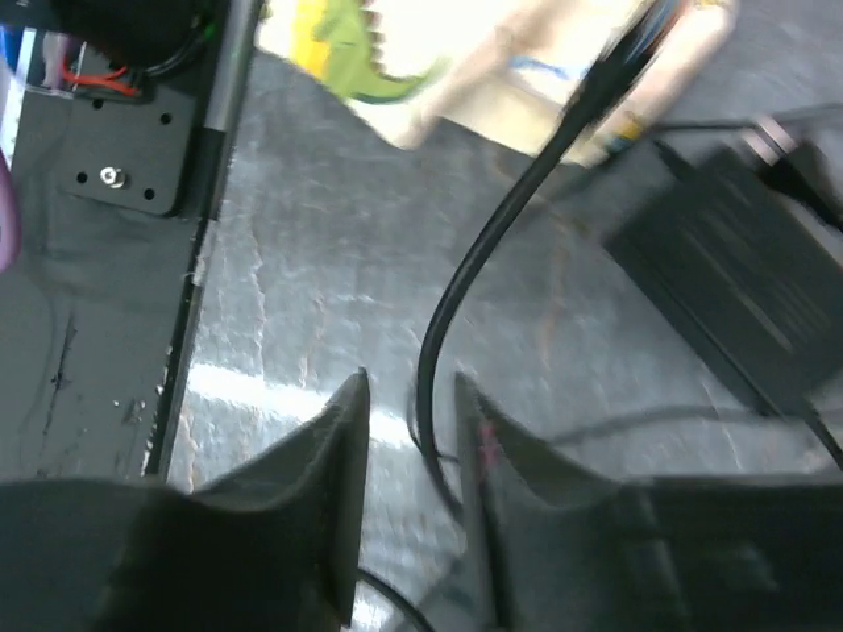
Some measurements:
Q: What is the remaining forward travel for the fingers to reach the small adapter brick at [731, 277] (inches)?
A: 2.7 inches
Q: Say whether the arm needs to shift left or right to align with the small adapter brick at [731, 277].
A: right
